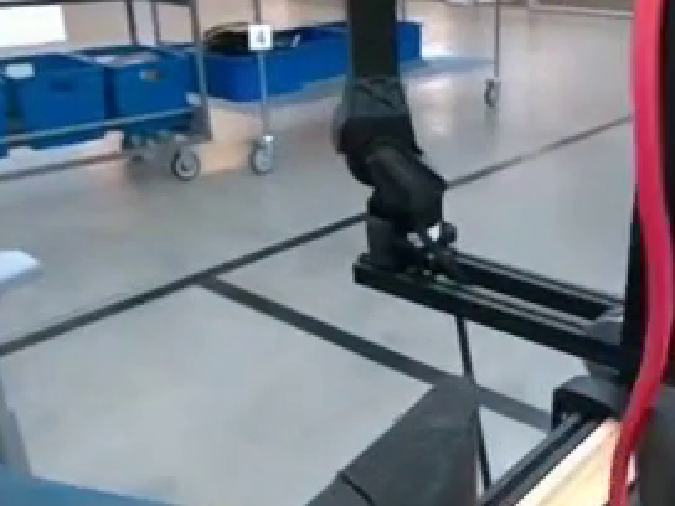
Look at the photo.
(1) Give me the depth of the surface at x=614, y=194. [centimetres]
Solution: Estimated at 306.0 centimetres.
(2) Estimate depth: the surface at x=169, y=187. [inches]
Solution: 138.2 inches or so.
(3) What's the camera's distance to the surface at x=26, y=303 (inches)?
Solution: It's roughly 99.3 inches from the lens.
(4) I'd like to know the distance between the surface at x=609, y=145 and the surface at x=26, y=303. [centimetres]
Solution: Close to 259.3 centimetres.
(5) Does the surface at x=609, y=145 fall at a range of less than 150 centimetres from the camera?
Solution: no
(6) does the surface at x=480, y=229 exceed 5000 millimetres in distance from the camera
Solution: no
